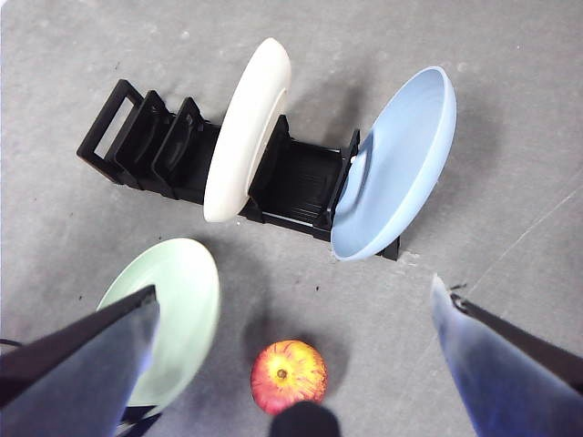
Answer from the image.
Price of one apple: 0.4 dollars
Operator: How much distance separates the camera from the blue plate near (396, 164)? No need to be exact.
Robot: Approx. 16 inches.
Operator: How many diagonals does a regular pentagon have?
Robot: A regular pentagon has five diagonals.
Operator: Report the depth value at the spot at (71, 70). No need to be exact.
Robot: Approx. 27 inches.
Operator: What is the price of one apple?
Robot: 0.4 dollars
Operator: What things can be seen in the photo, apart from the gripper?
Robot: Three plates, a black rack, an apple
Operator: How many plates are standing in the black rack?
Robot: Two
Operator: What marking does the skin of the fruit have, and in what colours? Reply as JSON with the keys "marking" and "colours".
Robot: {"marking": "speckles and streaks", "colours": ["red", "yellow"]}
